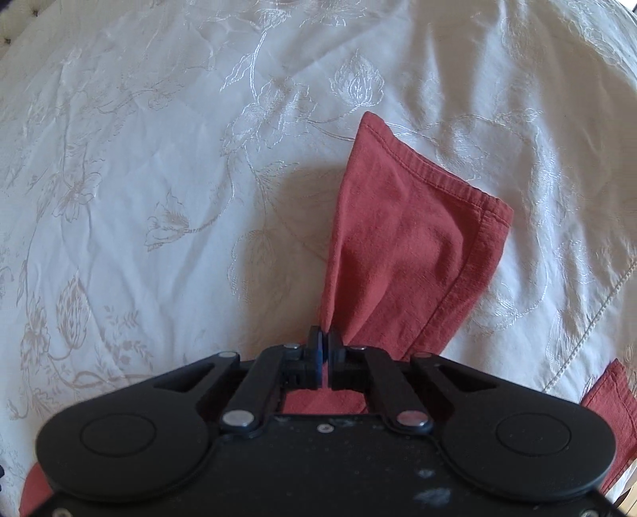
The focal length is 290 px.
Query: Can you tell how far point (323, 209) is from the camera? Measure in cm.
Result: around 20.5 centimetres
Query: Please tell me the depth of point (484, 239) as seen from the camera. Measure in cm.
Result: around 19.1 centimetres
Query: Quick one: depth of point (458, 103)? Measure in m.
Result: around 0.213 metres
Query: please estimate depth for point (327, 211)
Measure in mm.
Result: around 205 millimetres
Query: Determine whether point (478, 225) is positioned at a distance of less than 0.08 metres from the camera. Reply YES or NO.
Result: NO
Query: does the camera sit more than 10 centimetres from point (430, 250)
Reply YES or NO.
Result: YES
